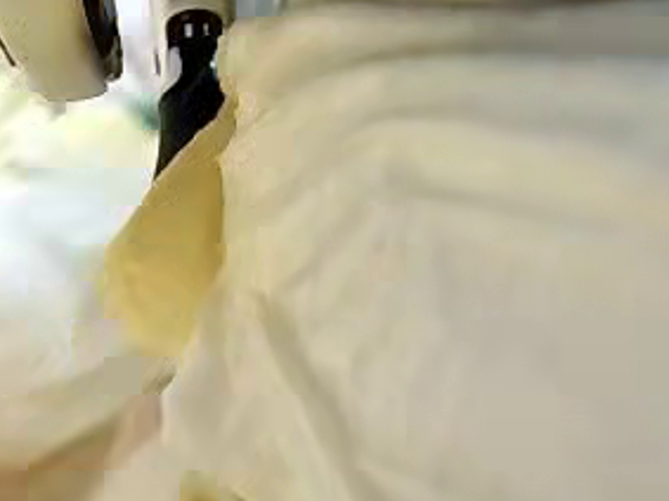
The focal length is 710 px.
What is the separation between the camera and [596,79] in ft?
0.23

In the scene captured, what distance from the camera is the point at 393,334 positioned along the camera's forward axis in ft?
0.27

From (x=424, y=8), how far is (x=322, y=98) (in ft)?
0.06

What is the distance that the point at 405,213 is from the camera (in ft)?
0.27

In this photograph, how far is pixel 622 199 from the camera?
0.07 m

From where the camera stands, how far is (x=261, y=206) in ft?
0.33

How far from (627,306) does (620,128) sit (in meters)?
0.02

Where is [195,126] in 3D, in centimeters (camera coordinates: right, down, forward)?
(-3.0, -2.7, 15.2)

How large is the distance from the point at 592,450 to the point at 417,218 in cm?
2.9

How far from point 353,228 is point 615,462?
0.04m

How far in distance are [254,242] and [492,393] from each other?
0.135ft

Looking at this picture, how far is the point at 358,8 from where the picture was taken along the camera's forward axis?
0.09 m

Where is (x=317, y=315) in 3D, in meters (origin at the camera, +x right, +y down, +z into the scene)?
(-0.002, 0.008, 0.090)

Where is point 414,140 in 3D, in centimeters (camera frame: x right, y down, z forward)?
(0.9, -1.3, 8.2)

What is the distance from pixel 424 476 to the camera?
7.8 cm

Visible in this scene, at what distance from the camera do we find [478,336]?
0.252 ft

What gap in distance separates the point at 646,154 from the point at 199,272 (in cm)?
8.8

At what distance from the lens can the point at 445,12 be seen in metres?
0.08
